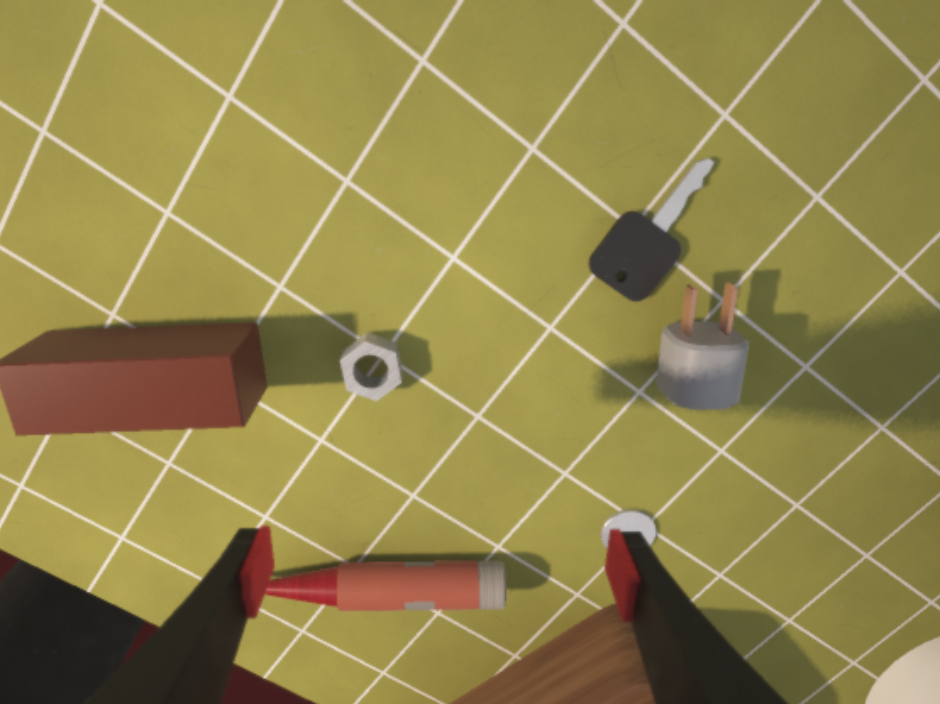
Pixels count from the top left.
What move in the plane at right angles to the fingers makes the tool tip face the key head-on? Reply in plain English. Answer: Move 2.6 inches to the right and 2.2 inches up.
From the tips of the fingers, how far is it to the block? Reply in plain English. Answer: 4.4 inches away.
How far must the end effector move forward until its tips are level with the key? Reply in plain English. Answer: 3.5 inches more.
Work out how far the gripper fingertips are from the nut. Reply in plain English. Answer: The fingertips are 3.5 inches from the nut.
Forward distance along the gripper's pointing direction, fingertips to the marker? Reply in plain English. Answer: Around 2.9 inches forward.
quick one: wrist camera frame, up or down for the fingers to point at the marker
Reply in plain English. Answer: Go down to aim at the marker.
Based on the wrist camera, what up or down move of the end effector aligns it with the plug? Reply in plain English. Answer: Move 1.0 inches up.
